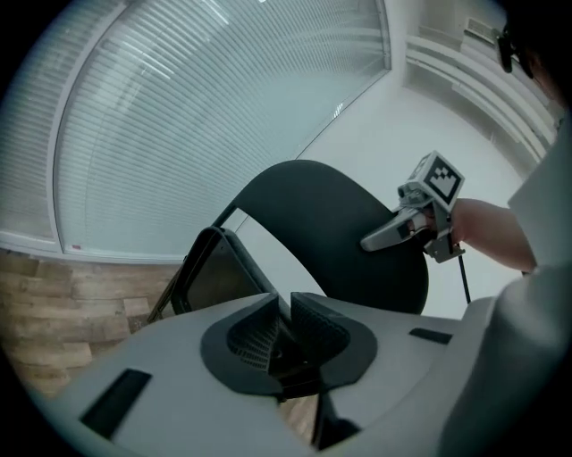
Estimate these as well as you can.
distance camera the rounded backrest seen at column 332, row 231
roughly 9.3 inches
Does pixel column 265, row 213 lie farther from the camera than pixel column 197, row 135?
no
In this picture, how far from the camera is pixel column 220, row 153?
roughly 22.0 inches
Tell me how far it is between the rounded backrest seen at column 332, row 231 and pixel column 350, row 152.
roughly 33.0 inches
